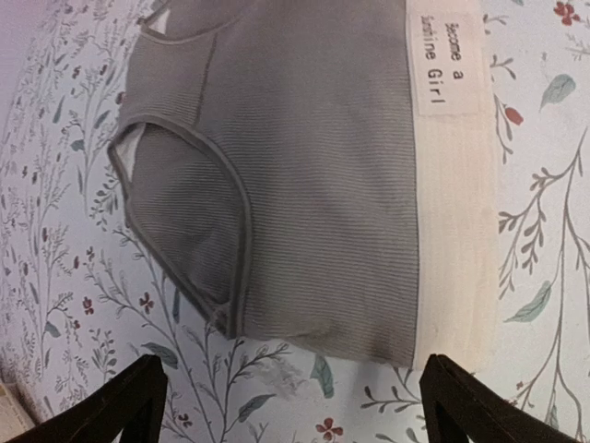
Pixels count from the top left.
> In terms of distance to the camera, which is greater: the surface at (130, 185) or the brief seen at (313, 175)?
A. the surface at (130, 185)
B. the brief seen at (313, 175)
A. the surface at (130, 185)
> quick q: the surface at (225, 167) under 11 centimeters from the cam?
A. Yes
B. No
B. No
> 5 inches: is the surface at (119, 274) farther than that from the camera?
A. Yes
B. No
A. Yes
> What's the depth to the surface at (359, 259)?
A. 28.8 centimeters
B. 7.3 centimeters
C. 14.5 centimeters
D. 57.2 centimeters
C. 14.5 centimeters
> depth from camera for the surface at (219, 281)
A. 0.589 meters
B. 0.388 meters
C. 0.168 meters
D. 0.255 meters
C. 0.168 meters
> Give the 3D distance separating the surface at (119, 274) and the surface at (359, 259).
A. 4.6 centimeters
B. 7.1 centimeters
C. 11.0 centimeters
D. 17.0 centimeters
D. 17.0 centimeters
